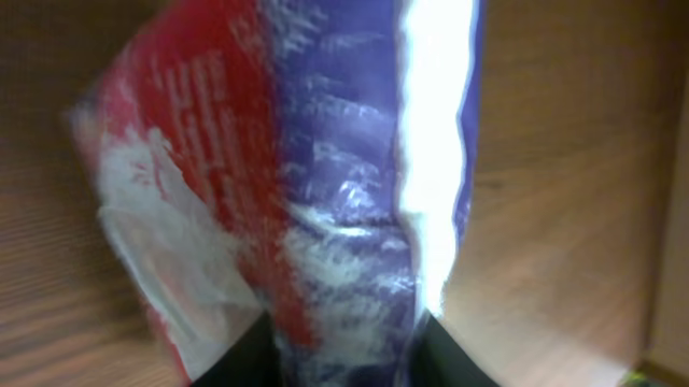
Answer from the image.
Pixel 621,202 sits 16 inches from the camera.
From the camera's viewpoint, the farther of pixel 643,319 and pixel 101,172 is pixel 643,319.
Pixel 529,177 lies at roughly 11 inches from the camera.
